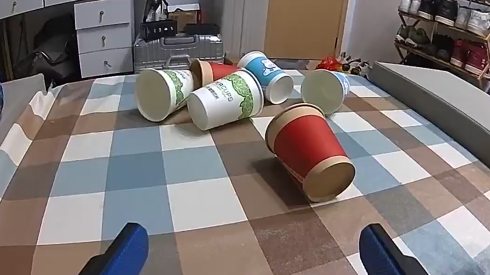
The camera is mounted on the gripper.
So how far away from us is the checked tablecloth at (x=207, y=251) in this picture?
20.9 cm
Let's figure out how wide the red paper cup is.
5.7 cm
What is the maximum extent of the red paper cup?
10.0 cm
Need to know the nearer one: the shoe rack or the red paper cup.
the red paper cup
